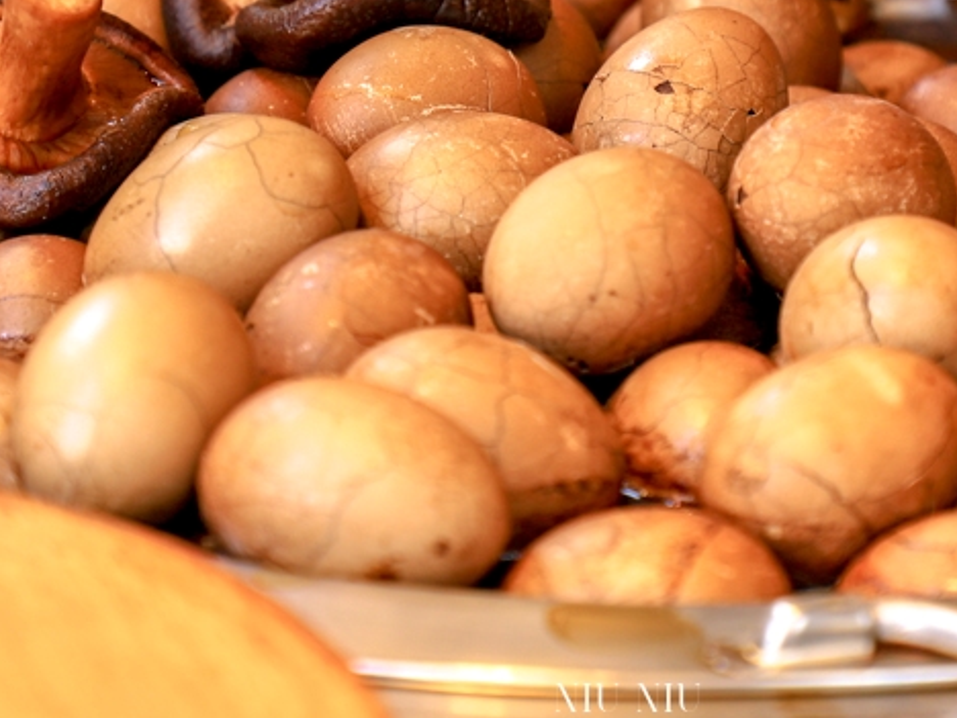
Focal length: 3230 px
Question: How long is it, the cracked eggshell seen at (352,487)? No need to be exact.
Answer: 5 cm

Question: Does the dark brown mushroom seen at (5,91) or the cracked eggshell seen at (352,487) sit farther from the camera?
Answer: the dark brown mushroom

